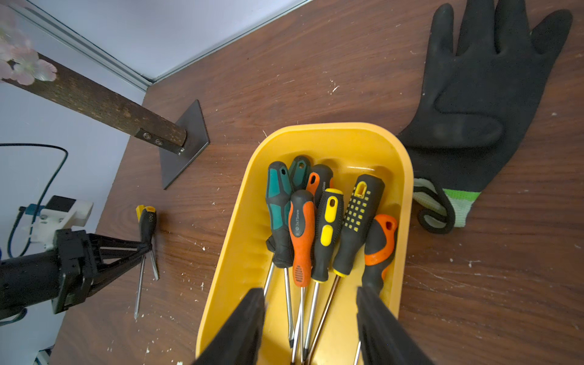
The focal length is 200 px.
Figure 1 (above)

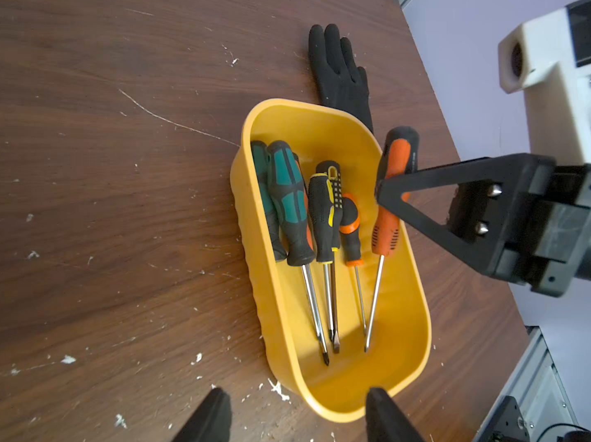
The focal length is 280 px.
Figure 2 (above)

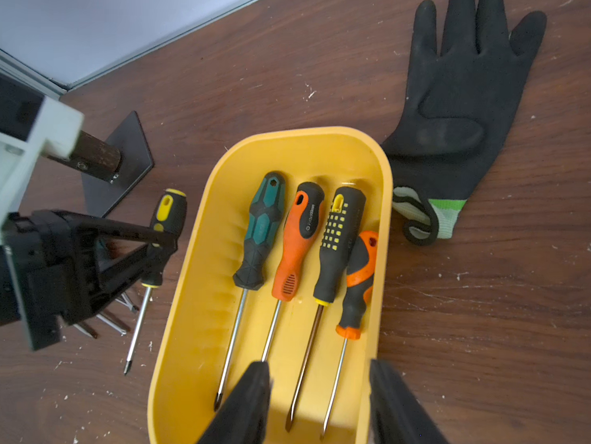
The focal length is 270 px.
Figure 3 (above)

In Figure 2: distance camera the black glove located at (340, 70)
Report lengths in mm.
The black glove located at (340, 70) has a depth from the camera of 386 mm.

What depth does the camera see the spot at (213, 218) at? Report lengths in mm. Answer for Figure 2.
The distance between the lens and the spot at (213, 218) is 249 mm.

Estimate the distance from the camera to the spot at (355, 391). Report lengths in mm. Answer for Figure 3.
The range from the camera to the spot at (355, 391) is 202 mm.

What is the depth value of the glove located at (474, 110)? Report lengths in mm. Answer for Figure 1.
From the lens, the glove located at (474, 110) is about 184 mm away.

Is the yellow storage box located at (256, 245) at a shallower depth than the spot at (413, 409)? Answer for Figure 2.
yep

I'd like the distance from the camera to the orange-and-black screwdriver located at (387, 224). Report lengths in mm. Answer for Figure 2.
The camera is separated from the orange-and-black screwdriver located at (387, 224) by 203 mm.

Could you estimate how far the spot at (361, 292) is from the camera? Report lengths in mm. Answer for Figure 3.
From the lens, the spot at (361, 292) is about 204 mm away.

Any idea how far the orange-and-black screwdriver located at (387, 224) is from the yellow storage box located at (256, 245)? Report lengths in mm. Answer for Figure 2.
The distance of the orange-and-black screwdriver located at (387, 224) from the yellow storage box located at (256, 245) is about 99 mm.

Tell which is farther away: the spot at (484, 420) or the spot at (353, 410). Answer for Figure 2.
Looking at the spot at (484, 420) and the spot at (353, 410), the one further back is the spot at (484, 420).

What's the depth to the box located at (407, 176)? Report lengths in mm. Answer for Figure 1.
The box located at (407, 176) has a depth from the camera of 149 mm.

